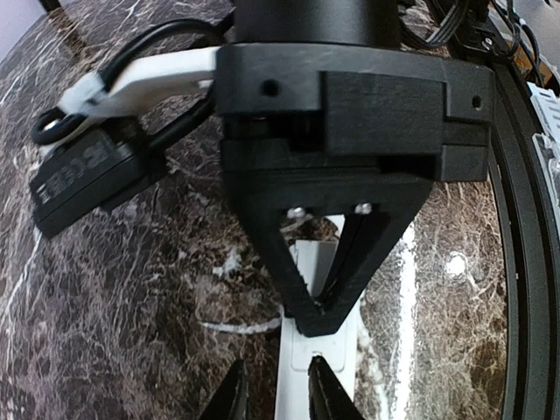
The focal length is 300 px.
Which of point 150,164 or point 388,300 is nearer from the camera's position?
point 150,164

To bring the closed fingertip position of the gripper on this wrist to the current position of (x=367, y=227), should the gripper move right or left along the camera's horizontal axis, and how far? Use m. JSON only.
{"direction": "right", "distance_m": 0.031}

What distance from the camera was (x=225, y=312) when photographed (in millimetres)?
155

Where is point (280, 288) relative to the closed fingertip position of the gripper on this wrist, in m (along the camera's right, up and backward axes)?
(0.000, 0.026, -0.014)

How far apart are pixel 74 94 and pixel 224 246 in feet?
0.396

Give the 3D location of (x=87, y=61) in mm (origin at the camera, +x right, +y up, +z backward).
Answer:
(-219, 176, -277)

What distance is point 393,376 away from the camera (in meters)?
0.132

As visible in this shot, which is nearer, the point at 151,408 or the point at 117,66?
the point at 117,66

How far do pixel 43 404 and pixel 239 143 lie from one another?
222mm

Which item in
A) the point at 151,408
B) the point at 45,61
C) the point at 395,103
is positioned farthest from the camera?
the point at 45,61

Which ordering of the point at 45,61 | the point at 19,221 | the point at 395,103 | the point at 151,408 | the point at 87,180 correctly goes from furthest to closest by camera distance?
the point at 45,61
the point at 19,221
the point at 151,408
the point at 87,180
the point at 395,103

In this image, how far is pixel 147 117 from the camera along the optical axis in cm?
22.0

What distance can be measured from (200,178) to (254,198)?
117 millimetres

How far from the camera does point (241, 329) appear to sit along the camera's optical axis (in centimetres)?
15.1

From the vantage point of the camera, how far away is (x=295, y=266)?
102mm

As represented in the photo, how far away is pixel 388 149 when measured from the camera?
0.054 meters

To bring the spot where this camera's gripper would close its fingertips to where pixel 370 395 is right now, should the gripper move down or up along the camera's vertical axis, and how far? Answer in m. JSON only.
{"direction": "down", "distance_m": 0.042}

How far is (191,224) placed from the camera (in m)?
0.179

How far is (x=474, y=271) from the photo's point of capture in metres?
0.148

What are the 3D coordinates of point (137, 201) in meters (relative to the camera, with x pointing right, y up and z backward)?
(-0.091, 0.006, -0.189)

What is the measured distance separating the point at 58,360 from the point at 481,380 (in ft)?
0.865

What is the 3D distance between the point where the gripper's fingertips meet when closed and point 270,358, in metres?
0.056

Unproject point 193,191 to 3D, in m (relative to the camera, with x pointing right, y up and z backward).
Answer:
(-0.050, 0.013, -0.188)

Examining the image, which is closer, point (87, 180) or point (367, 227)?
point (87, 180)

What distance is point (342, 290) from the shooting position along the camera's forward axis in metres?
0.110

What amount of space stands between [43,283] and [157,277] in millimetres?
101

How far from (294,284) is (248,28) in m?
0.086
